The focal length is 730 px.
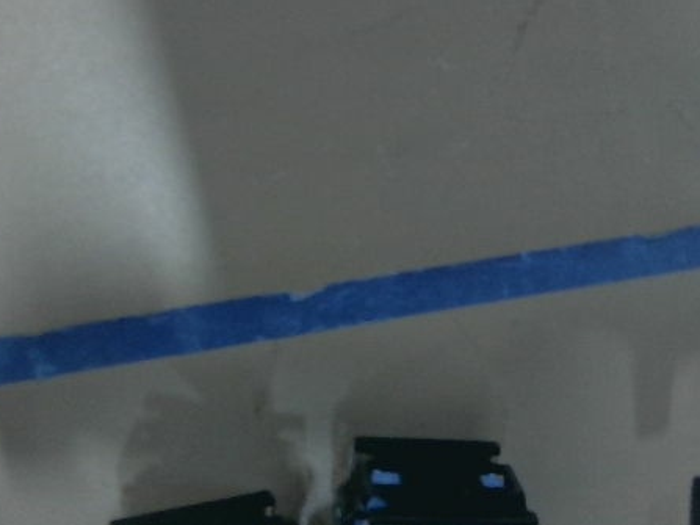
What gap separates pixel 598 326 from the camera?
0.155 metres

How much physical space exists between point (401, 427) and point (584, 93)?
0.080 m

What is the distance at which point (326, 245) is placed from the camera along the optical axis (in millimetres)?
144

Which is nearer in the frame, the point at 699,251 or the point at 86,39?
the point at 86,39

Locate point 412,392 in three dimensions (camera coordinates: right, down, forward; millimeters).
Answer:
(14, 28, 156)

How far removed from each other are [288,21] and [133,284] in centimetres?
5.8

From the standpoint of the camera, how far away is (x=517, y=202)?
0.145 metres

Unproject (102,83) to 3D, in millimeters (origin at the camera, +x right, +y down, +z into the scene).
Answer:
(-44, -32, 132)

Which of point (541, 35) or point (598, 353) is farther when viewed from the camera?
point (598, 353)

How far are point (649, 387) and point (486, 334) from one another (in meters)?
0.042

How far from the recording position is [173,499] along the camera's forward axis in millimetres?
160

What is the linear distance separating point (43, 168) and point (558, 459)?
0.407 feet

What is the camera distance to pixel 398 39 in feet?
0.435

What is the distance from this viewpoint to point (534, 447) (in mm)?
164

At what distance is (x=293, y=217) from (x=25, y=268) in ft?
0.166

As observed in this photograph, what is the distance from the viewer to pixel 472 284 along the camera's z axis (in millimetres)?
150

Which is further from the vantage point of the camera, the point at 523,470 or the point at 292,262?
the point at 523,470

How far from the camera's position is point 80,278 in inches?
5.62

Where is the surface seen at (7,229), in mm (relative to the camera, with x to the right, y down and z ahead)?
(-63, -6, 139)

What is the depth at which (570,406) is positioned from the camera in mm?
161

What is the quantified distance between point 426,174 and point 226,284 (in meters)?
0.045
